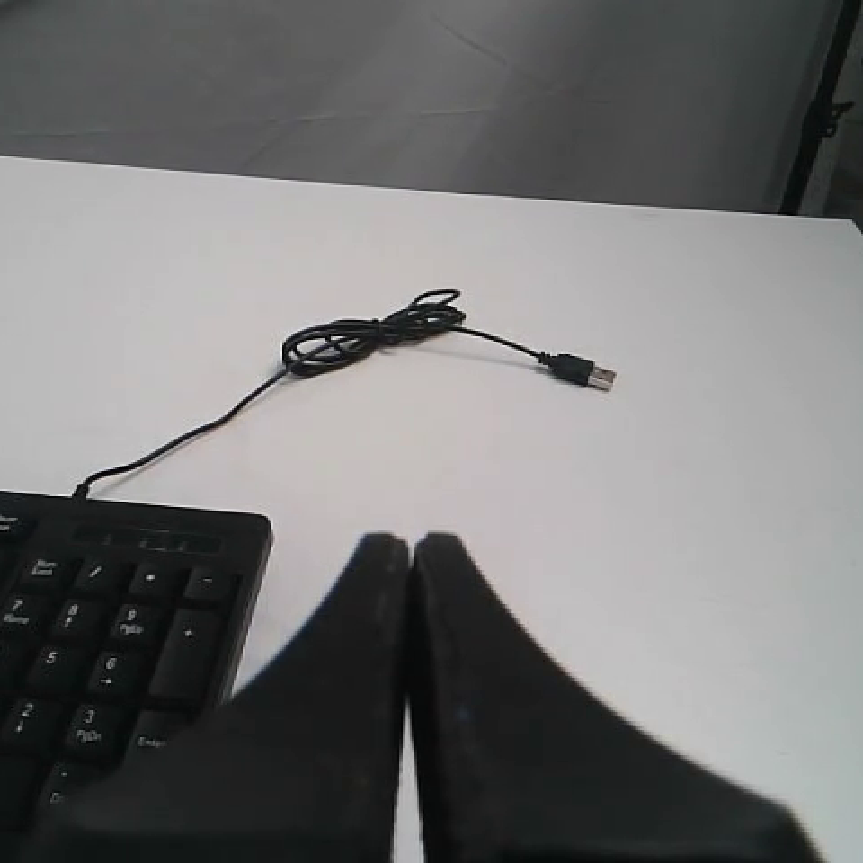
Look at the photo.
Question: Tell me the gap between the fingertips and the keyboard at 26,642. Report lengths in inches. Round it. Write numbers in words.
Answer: eight inches

